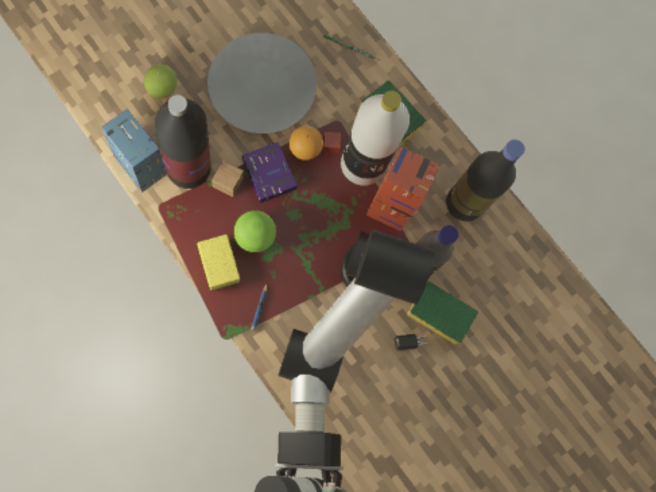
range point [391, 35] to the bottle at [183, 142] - 132 cm
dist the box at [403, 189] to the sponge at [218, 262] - 37 cm
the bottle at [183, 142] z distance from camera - 136 cm
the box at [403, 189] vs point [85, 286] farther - point [85, 286]
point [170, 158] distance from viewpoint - 144 cm
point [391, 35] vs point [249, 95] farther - point [391, 35]
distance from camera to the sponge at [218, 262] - 153 cm
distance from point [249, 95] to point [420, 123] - 34 cm
